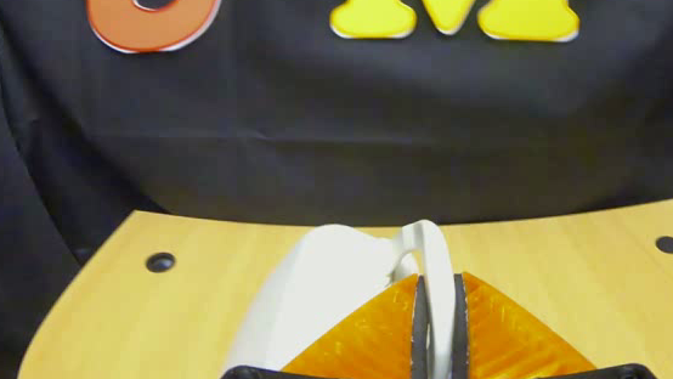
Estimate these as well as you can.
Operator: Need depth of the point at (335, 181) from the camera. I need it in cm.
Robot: That's 59.0cm.
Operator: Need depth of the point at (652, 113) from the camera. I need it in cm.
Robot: That's 45.4cm.
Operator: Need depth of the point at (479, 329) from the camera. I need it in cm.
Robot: That's 10.1cm.
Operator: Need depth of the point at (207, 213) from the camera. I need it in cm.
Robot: That's 66.2cm.
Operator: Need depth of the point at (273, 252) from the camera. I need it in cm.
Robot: That's 58.4cm.
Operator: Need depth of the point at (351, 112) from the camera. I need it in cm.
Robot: That's 52.2cm.
